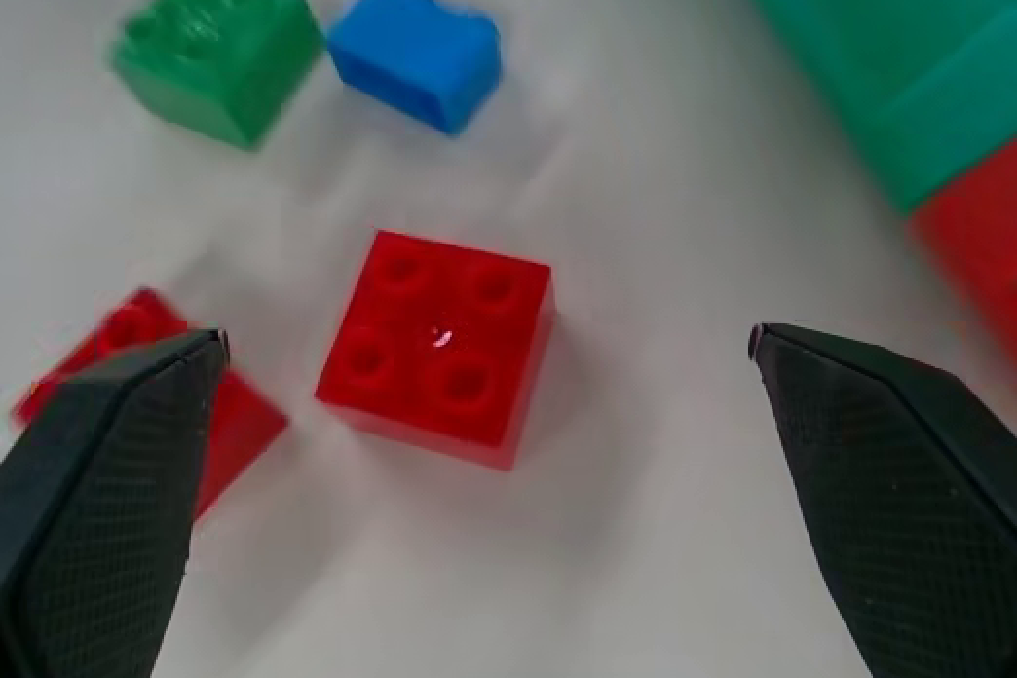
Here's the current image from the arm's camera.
The real-world length of the blue block at (425, 57) comes to approximately 4 centimeters.
The estimated depth of the blue block at (425, 57) from the camera is 16 centimeters.
The estimated width of the blue block at (425, 57) is 2 centimeters.
